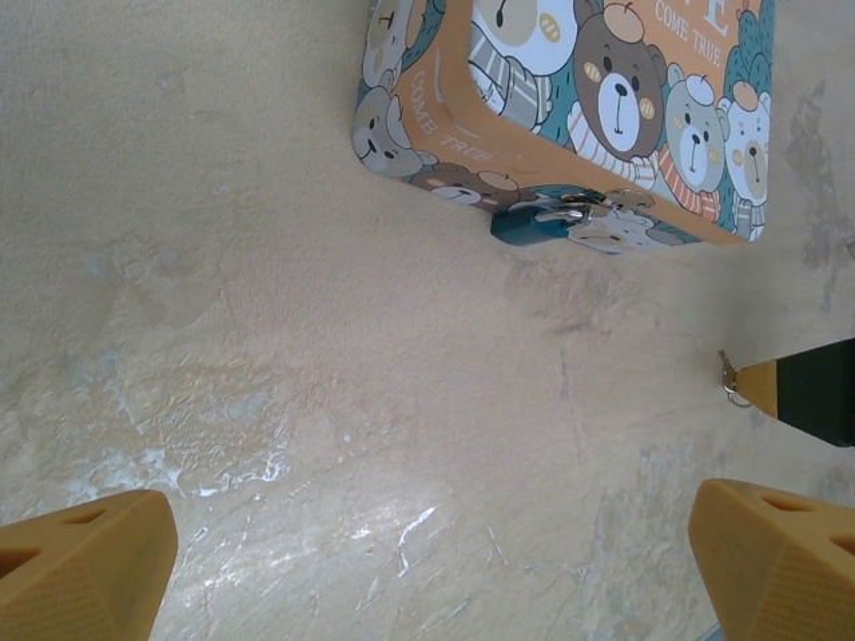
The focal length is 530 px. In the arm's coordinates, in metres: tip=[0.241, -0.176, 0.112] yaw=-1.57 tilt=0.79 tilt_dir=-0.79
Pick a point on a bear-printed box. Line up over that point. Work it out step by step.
Bear-printed box: pixel (601, 82)
Going straight down, the gripper lands at: (256, 439)
Offset right in the picture: about 0.086 m
Offset up in the picture: about 0.118 m
Picture right, in the arm's axes = (cos(yaw), sin(yaw)) = (cos(-1.57), sin(-1.57)) = (0.001, -1.000)
Picture up, in the arm's axes = (-sin(yaw), cos(yaw)) = (1.000, 0.001)
Move = offset right * picture right + offset up * picture up = 0.086 * (0.001, -1.000) + 0.118 * (1.000, 0.001) = (0.118, -0.086) m
Target = tip + move = (0.241, -0.176) + (0.118, -0.086) = (0.359, -0.262) m
Length of the move = sqrt(0.118^2 + (-0.086)^2) = 0.146 m
Already lined up (within 0.02 m)? 0.146 >= 0.02, so no
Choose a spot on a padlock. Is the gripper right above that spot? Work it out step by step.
Padlock: pixel (528, 225)
Going straight down, the gripper lands at: (256, 439)
Offset right in the picture: about 0.106 m
Offset up in the picture: about 0.084 m
Picture right, in the arm's axes = (cos(yaw), sin(yaw)) = (cos(-1.57), sin(-1.57)) = (0.001, -1.000)
Picture up, in the arm's axes = (-sin(yaw), cos(yaw)) = (1.000, 0.001)
Move = offset right * picture right + offset up * picture up = 0.106 * (0.001, -1.000) + 0.084 * (1.000, 0.001) = (0.084, -0.106) m
Target = tip + move = (0.241, -0.176) + (0.084, -0.106) = (0.325, -0.282) m
Length of the move = sqrt(0.084^2 + (-0.106)^2) = 0.135 m
Lined up (within 0.02 m)? 0.135 >= 0.02, so no
